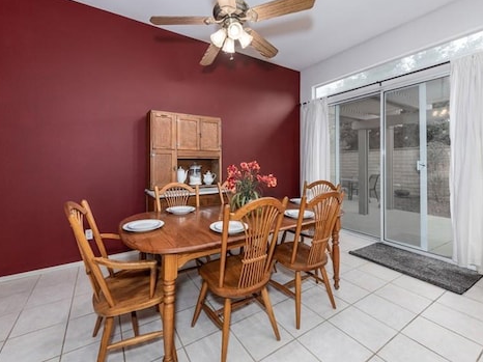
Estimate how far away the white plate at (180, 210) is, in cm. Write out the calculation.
Opposite edges: (165, 210), (195, 208)
Physical span: about 28.8 cm
Apparent span = sqrt((195 - 165)^2 + (210 - 208)^2) = 30 px
Focal length: about 230 px
Distance = focal length * physical span / apparent span = 230 * 28.8 / 30 = 220.8 cm
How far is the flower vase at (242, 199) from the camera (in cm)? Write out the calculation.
Opposite edges: (229, 206), (257, 191)
Physical span: about 27.1 cm
Apparent span = sqrt((257 - 229)^2 + (206 - 191)^2) = 32 px
Distance = focal length * physical span / apparent span = 230 * 27.1 / 32 = 194.8 cm
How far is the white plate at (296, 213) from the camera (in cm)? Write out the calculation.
Opposite edges: (284, 213), (314, 213)
Physical span: about 27.1 cm
Apparent span = 314 - 284 = 30 px
Distance = focal length * physical span / apparent span = 230 * 27.1 / 30 = 207.8 cm
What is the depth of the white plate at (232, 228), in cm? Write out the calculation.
Opposite edges: (209, 227), (246, 227)
Physical span: about 26.2 cm
Apparent span = 246 - 209 = 37 px
Distance = focal length * physical span / apparent span = 230 * 26.2 / 37 = 162.9 cm
